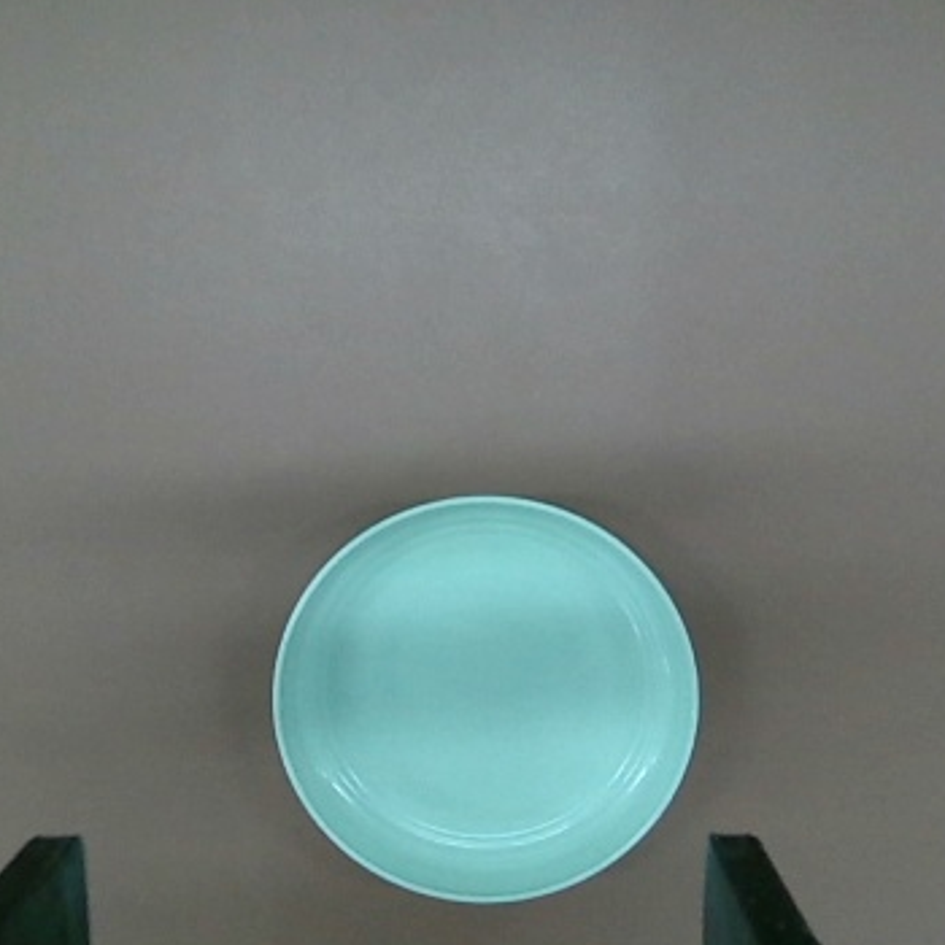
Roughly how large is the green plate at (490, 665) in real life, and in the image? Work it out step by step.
Physical size ≈ 19.5 cm
Opposite edges: (276, 699), (697, 699)
Apparent size = 697 - 276 = 421 px
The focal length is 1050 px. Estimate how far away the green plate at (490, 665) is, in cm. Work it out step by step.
Distance from the camera = focal length * physical size / apparent size = 1050 * 19.5 / 421 = 48.6 cm
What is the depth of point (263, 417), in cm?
49.1
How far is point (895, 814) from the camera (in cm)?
51.8
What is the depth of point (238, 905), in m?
0.524
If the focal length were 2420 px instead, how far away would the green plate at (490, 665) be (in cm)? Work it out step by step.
Distance from the camera = focal length * physical size / apparent size = 2420 * 19.5 / 421 = 112.1 cm
